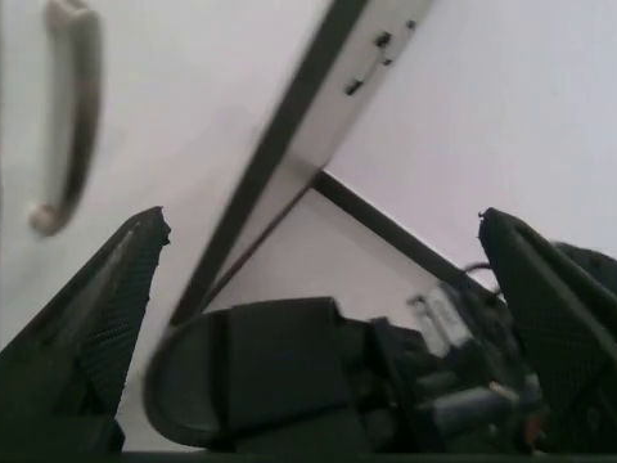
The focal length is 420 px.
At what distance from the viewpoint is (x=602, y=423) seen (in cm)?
7.7

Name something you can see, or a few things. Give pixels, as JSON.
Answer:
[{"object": "handles", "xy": [68, 129]}]

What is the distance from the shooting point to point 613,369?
0.243ft

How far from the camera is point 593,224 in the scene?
0.887 m

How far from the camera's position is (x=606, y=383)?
0.076 meters
